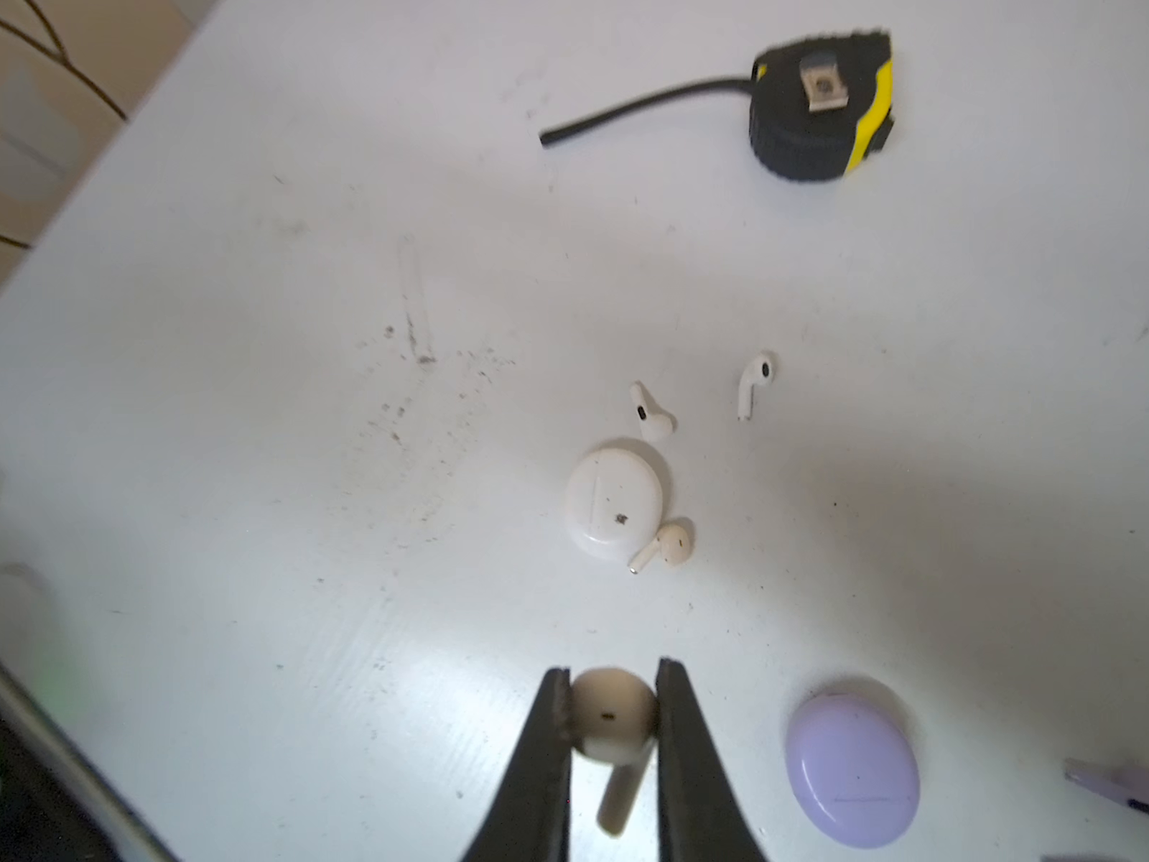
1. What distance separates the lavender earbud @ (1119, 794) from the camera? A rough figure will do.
It's 181 mm away.
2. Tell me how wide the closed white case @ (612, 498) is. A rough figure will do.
About 48 mm across.
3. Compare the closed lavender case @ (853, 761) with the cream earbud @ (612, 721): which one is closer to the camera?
It's the cream earbud.
